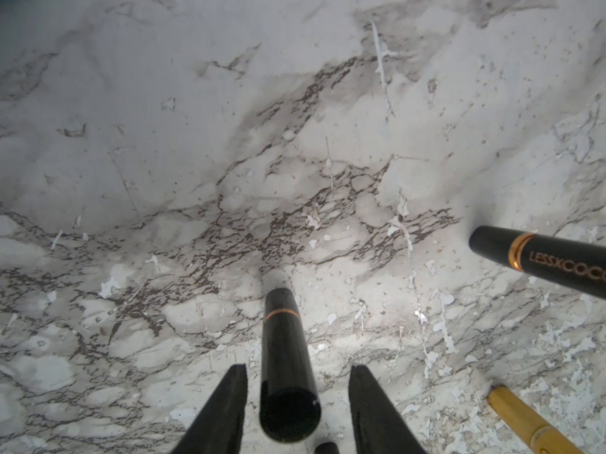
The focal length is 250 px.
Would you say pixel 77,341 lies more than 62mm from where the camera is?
Yes.

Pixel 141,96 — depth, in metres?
0.126m.

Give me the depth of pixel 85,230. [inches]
5.2in.

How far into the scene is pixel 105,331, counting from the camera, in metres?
0.142m.

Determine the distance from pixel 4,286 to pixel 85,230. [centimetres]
5.2cm.

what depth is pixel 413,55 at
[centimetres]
14.1cm.

